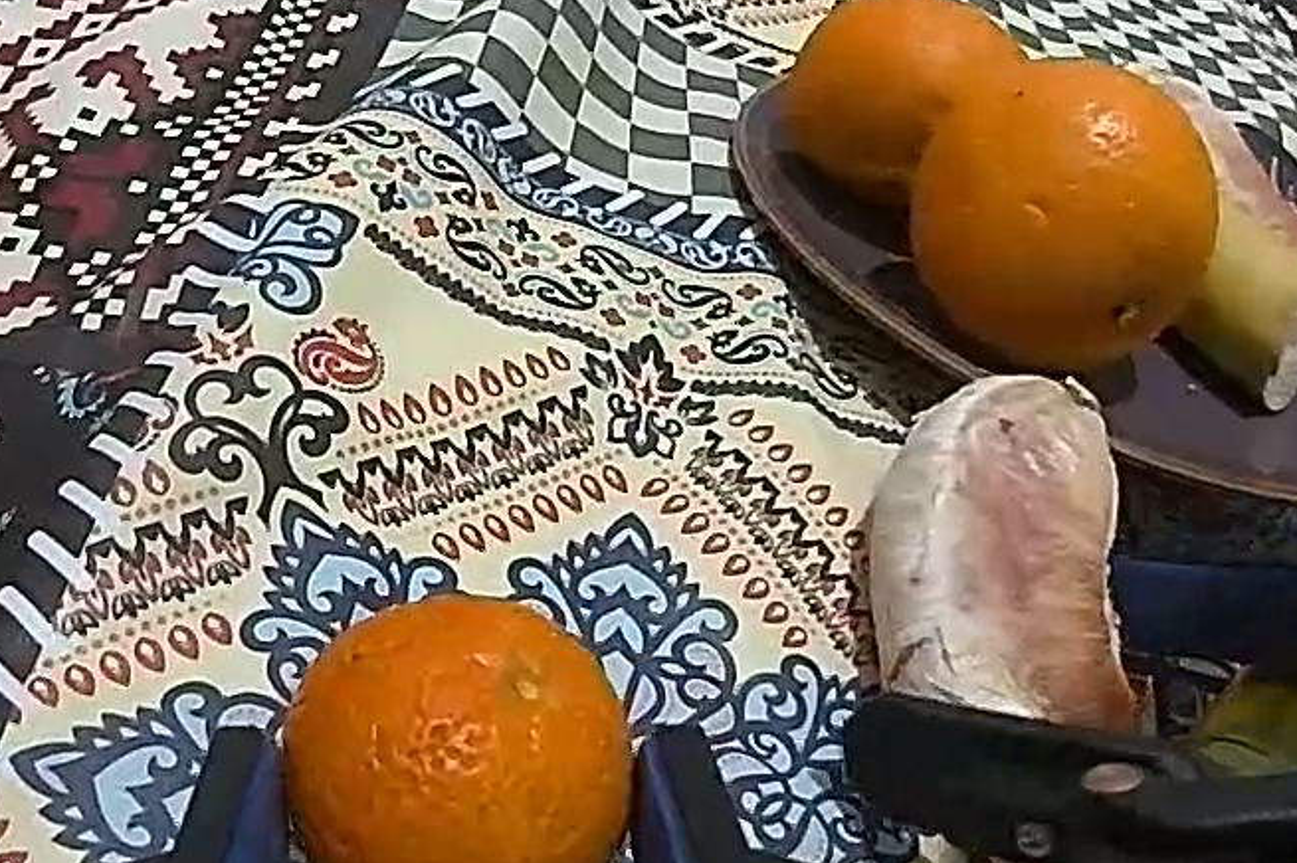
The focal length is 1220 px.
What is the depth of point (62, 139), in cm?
23.7
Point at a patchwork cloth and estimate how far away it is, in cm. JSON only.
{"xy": [183, 264], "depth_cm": 20.5}
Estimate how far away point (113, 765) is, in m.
0.141
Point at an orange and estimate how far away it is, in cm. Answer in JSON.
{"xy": [458, 747], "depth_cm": 11.0}
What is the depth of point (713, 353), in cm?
23.2
